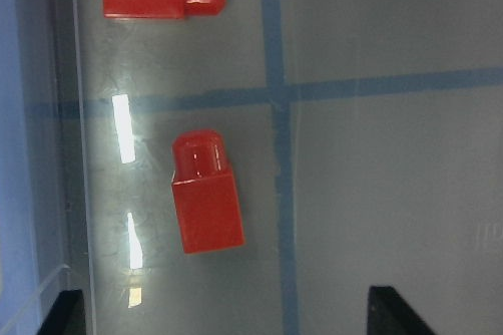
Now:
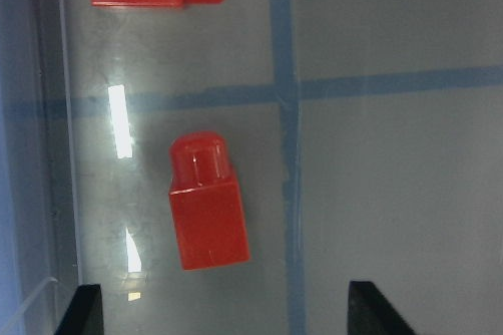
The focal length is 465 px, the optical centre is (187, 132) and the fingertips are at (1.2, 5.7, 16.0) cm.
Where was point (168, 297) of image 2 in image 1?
[172, 281]
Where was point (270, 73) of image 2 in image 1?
[262, 77]
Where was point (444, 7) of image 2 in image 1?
[423, 17]
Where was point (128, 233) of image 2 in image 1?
[135, 222]
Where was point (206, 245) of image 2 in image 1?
[205, 230]
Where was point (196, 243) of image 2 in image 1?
[196, 229]
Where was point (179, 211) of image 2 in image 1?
[181, 199]
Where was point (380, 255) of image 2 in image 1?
[367, 244]
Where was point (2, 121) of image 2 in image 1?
[24, 120]
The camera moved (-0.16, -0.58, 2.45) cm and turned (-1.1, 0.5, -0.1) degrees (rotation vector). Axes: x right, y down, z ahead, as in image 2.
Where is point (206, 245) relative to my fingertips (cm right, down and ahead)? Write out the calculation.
In image 1: (205, 230)
Lens distortion: small
Corrected for the turn = (205, 230) rotated by (1.1, -0.5, 0.1) degrees = (201, 221)
Parallax in y = 221 - 245 = -24 px
Pixels from centre = 221 - 132 = 89 px
Depth = (focal length · move down - pixels from centre · move ahead) / parallax = (465 · (-0.58) - 89 · 2.45) / (-24) = (-269.7 - 218.05) / (-24) = -487.75 / (-24) = 20.3 cm
Right of the camera = (x - centre x) · depth / focal length = (206 - 187) · 20.3 / 465 = 0.8 cm
Down from the camera = (y - centre y) · depth / focal length = (245 - 132) · 20.3 / 465 = 4.9 cm
Offset = (right, down, depth) - fingertips = (0.8, 4.9, 20.3) - (1.2, 5.7, 16.0) = (-0.4, -0.8, 4.3) cm
Would the fingertips close on that exact spot? no
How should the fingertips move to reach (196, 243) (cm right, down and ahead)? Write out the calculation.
In image 1: (196, 229)
Lens distortion: small
Corrected for the turn = (196, 229) rotated by (1.1, -0.5, 0.1) degrees = (192, 220)
Parallax in y = 220 - 243 = -23 px
Pixels from centre = 220 - 132 = 88 px
Depth = (focal length · move down - pixels from centre · move ahead) / parallax = (465 · (-0.58) - 88 · 2.45) / (-23) = (-269.7 - 215.6) / (-23) = -485.3 / (-23) = 21.1 cm
Right of the camera = (x - centre x) · depth / focal length = (196 - 187) · 21.1 / 465 = 0.4 cm
Down from the camera = (y - centre y) · depth / focal length = (243 - 132) · 21.1 / 465 = 5.0 cm
Offset = (right, down, depth) - fingertips = (0.4, 5.0, 21.1) - (1.2, 5.7, 16.0) = (-0.8, -0.7, 5.1) cm
Would the fingertips close on that exact spot? no
